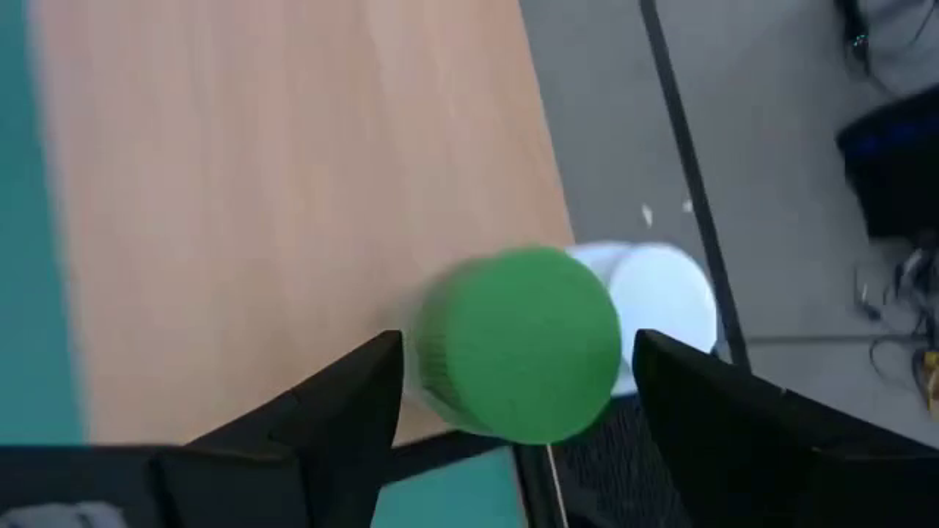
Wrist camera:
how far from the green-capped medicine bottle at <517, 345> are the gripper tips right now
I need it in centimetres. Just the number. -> 0.5
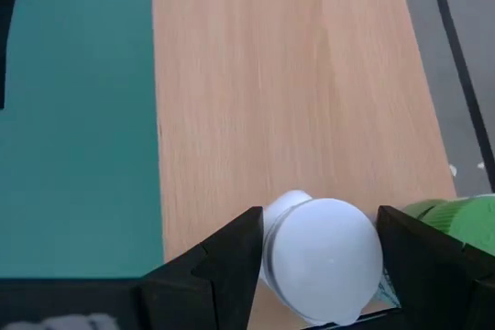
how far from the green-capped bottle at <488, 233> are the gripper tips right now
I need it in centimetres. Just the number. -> 5.6
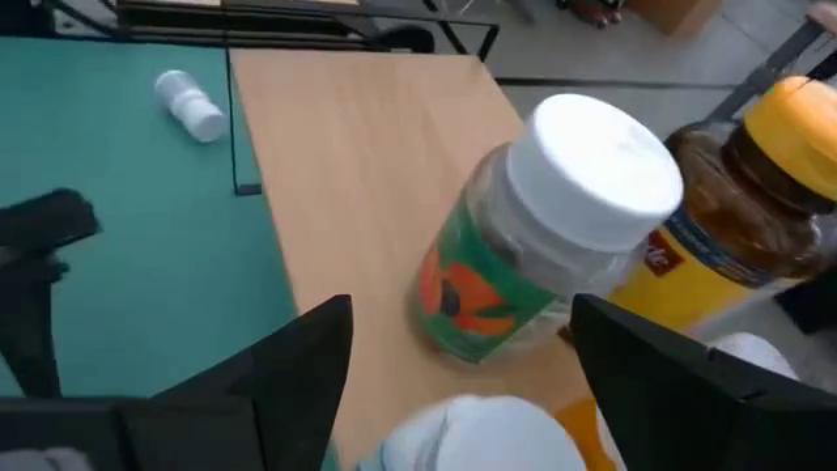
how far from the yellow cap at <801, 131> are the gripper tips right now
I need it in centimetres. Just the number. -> 12.4
